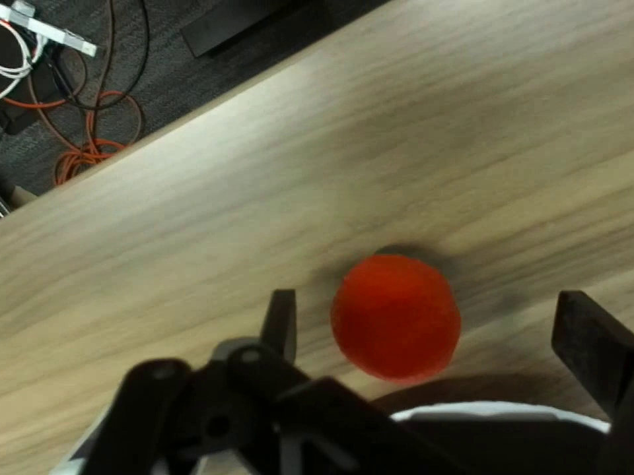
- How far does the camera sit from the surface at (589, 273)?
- Approximately 7.1 in.
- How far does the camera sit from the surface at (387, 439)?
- Approximately 3.2 in.
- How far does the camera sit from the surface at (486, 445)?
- Approximately 3.4 in.
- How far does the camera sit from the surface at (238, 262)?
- Approximately 7.6 in.
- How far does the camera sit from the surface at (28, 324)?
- Approximately 8.4 in.
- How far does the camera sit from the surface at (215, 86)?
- Approximately 48.5 in.
